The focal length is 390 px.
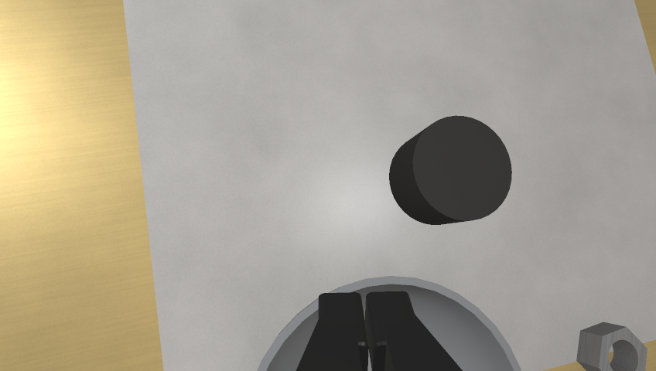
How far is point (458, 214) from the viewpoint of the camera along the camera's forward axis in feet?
0.55

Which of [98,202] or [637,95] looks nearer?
[98,202]

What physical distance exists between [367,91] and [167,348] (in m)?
0.15

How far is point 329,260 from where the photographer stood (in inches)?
7.27

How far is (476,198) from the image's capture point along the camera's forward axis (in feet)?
0.56

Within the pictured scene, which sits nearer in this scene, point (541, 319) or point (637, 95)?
point (541, 319)

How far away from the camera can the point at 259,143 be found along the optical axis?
0.615 feet

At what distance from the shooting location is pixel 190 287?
0.564 feet

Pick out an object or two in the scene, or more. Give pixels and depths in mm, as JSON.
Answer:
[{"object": "nut", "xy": [600, 344], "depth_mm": 189}, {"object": "cap", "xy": [451, 172], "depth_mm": 169}]

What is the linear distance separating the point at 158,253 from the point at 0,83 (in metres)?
0.10

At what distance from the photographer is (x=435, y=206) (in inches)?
6.52

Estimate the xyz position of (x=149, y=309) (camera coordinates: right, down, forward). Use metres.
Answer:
(-0.076, 0.053, 0.168)

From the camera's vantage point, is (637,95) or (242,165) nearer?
(242,165)

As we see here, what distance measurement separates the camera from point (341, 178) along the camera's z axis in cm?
19.2

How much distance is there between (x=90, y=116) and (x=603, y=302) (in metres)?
0.27

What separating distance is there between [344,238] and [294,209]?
0.091 ft

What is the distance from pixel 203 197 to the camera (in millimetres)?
179

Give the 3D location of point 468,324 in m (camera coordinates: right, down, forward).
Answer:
(0.058, 0.057, 0.162)
